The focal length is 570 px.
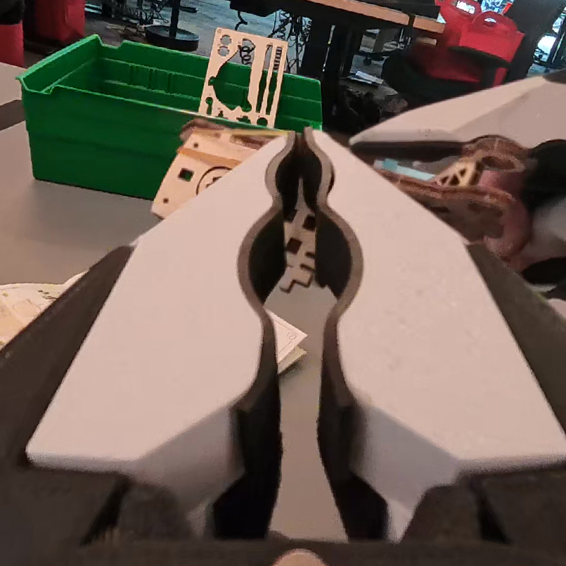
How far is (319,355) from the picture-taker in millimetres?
423

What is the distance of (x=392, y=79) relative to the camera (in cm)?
222.9

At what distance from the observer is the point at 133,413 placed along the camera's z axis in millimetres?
72

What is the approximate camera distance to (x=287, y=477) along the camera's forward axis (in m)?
0.33

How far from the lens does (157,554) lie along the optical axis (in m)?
0.06

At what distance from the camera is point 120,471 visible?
6.7cm

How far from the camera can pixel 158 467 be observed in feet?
0.22

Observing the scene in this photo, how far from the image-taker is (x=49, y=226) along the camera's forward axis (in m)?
0.49
